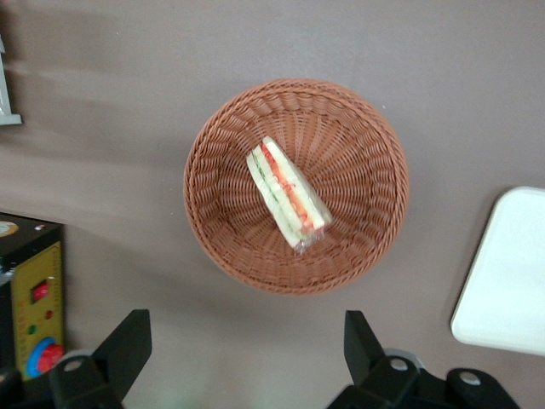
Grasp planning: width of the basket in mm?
289 mm
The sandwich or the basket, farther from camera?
the basket
